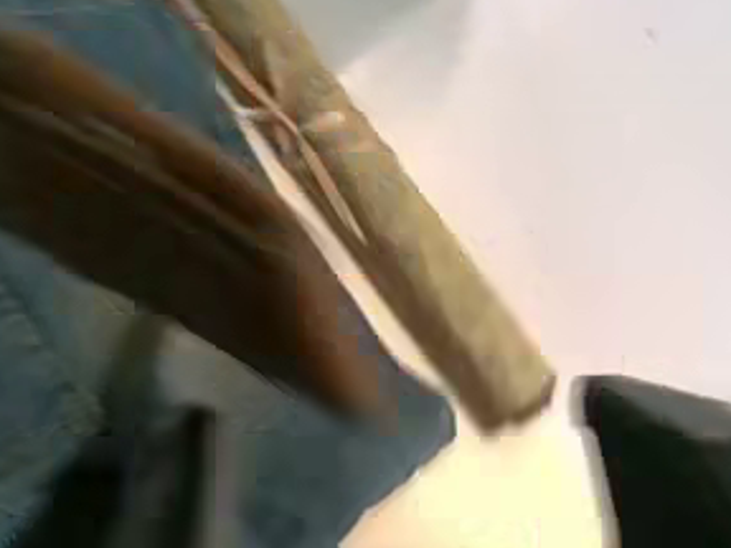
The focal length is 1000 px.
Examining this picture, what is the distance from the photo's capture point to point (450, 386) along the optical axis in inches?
20.80

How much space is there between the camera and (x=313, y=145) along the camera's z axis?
1.737 ft

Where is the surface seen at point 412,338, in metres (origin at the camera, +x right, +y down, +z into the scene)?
(0.024, 0.035, 0.528)

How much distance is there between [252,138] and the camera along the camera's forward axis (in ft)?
1.71

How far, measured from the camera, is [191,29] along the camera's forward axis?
1.598 feet

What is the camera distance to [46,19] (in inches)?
15.29

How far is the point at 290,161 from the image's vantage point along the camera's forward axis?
52.9 cm

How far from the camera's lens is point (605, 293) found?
1.951 feet

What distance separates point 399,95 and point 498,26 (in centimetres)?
7.2

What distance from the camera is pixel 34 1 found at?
1.266 feet

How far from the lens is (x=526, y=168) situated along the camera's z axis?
615 millimetres

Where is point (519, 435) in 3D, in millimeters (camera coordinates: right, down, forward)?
(88, 94, 576)

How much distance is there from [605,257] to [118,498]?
0.55m

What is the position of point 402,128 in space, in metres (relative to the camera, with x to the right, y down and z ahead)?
(0.022, -0.091, 0.647)

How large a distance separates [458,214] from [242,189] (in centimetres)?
55.2
